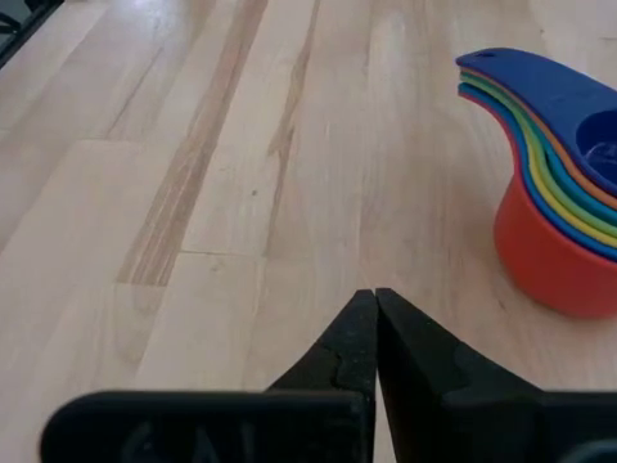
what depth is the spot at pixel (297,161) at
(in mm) 255 mm
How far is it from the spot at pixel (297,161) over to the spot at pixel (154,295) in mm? 112 mm
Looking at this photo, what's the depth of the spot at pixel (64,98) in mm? 302 mm
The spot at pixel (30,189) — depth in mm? 251 mm
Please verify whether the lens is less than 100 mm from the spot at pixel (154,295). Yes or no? no
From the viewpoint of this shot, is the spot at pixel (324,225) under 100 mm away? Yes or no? no
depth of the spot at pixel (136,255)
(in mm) 220 mm
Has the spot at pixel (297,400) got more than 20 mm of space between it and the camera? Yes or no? yes
